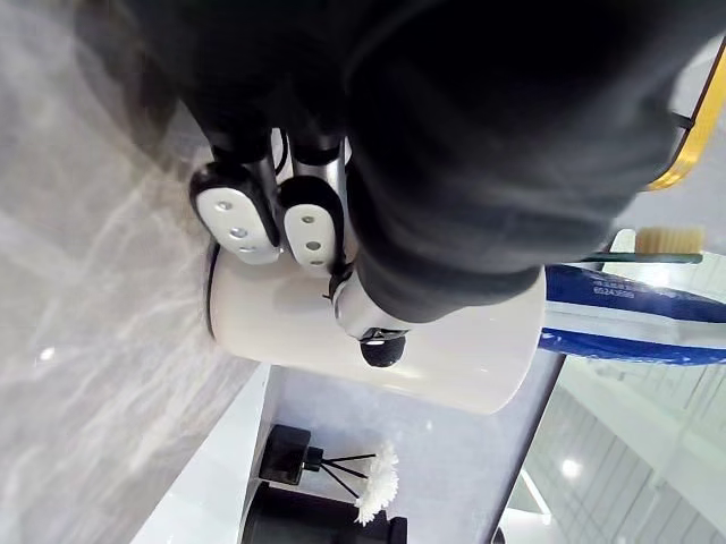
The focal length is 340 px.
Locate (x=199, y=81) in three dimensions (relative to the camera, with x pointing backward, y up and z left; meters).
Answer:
(-0.069, 0.041, 0.035)

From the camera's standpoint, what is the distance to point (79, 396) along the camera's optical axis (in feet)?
0.33

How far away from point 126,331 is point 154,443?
0.07 meters

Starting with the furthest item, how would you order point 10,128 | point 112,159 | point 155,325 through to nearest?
1. point 155,325
2. point 112,159
3. point 10,128

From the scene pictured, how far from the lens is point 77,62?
69 mm

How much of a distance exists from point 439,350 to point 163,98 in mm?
131

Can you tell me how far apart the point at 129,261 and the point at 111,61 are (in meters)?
0.05

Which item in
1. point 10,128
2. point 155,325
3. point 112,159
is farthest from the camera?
point 155,325

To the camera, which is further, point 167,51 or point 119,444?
point 119,444

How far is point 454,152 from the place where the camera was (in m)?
0.05

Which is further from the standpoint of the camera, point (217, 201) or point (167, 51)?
point (217, 201)

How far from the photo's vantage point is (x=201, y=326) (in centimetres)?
15.6

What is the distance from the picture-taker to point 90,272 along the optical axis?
0.293 feet

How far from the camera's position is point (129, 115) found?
8.5 cm

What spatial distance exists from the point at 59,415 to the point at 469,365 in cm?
14.1

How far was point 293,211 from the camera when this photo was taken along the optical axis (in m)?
0.10

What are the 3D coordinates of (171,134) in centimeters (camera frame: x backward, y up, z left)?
(-10.0, 4.5, 5.8)

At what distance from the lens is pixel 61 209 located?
0.251ft

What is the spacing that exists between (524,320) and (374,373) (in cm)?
7.3

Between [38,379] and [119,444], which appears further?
[119,444]

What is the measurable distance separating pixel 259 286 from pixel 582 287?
0.498 ft

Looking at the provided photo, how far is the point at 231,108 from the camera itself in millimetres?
77

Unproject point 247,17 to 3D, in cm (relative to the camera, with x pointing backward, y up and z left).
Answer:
(-5.7, 4.5, 2.1)
